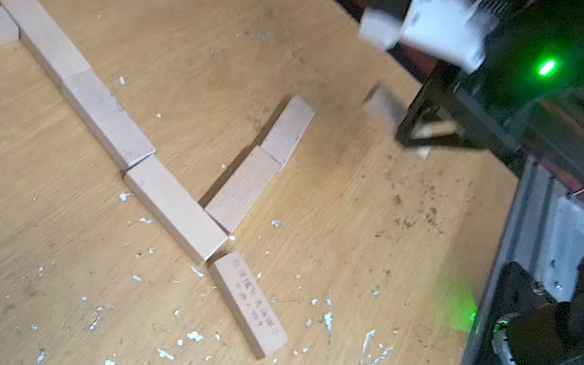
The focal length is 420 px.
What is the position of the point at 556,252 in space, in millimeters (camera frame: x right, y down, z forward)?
(317, 81, 582)

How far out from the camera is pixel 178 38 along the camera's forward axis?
1.413ft

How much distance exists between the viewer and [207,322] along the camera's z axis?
0.308 meters

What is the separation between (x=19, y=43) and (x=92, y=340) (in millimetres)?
243

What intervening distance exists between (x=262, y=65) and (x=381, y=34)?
0.169 meters

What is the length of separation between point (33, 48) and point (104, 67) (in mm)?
61

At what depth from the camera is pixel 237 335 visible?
316 mm

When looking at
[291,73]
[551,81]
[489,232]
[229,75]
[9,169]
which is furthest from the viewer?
[489,232]

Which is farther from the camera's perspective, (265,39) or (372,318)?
(265,39)

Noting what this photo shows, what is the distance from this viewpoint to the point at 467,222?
530mm

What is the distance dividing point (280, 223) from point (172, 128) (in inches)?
5.01

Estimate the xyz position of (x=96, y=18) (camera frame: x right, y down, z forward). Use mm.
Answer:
(-190, -150, 387)

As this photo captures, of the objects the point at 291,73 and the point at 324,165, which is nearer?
the point at 324,165

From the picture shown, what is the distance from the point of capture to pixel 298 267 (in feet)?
1.232

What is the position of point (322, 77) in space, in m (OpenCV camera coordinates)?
(0.032, -0.118, 0.523)

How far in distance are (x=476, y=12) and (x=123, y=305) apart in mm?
314

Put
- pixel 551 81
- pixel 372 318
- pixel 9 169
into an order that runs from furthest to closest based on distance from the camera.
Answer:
pixel 372 318, pixel 551 81, pixel 9 169

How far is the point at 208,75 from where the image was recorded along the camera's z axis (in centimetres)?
42.7

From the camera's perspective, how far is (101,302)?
0.896 feet

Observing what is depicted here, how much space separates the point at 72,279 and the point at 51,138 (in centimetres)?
10.9

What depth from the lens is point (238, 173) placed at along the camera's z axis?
0.373 metres

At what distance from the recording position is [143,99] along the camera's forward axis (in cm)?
37.2

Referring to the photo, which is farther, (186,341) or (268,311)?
(268,311)
